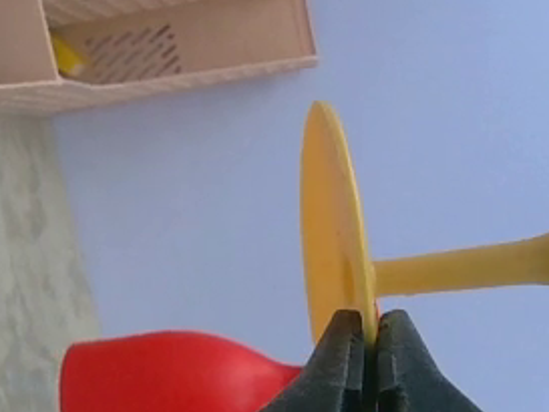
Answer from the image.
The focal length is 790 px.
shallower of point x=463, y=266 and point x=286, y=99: point x=463, y=266
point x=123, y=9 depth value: 76 cm
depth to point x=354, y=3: 81 cm
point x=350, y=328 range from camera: 13 cm
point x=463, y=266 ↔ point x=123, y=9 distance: 65 cm
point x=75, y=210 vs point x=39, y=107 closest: point x=39, y=107
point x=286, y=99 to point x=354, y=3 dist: 12 cm
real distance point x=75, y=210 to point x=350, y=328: 74 cm
